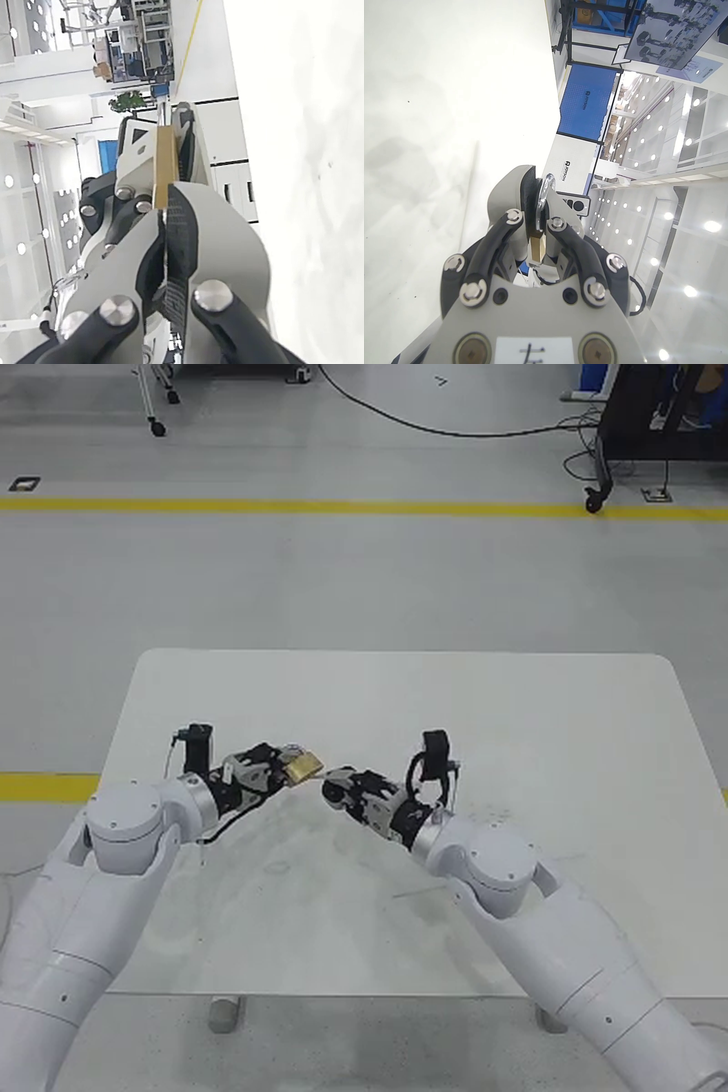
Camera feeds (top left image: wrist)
**Question:** Under 300 cm from the camera, pixel (3,82)?
**Answer:** No

**Question:** Is pixel (308,190) further away from the camera than pixel (358,248)?
**Answer:** Yes

**Question:** What's the depth of pixel (346,42) in this frame?
**Answer:** 24.8 cm

